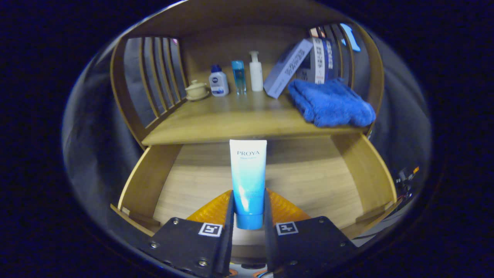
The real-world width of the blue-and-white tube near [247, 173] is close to 1.3 inches.
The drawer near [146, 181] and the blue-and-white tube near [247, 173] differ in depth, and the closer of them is the blue-and-white tube.
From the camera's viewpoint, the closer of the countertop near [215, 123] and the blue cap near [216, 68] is the countertop.
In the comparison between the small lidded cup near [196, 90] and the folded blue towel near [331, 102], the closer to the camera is the folded blue towel.
